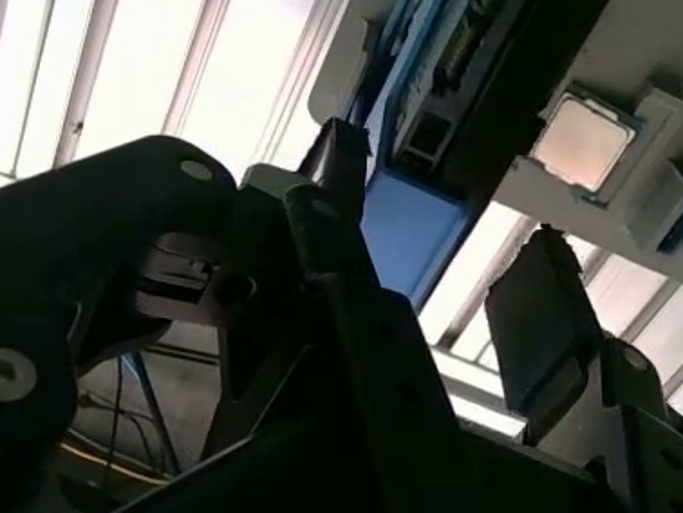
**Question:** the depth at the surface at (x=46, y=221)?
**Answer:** Approx. 85mm.

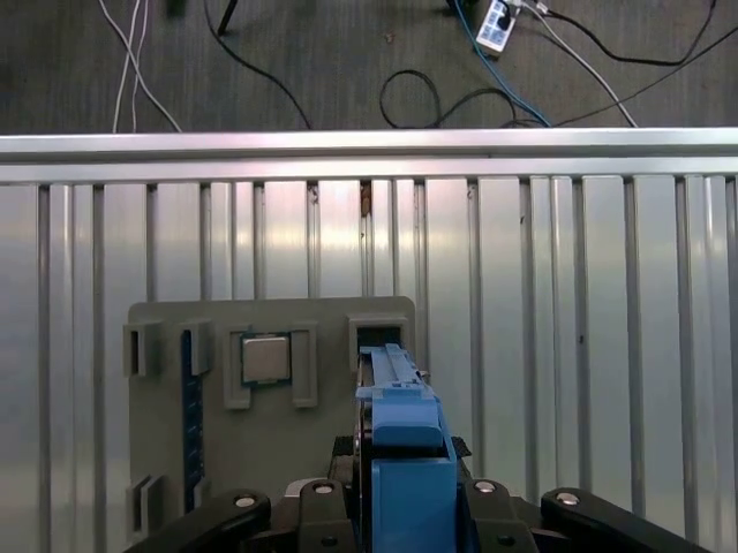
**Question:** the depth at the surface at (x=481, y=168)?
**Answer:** Approx. 343mm.

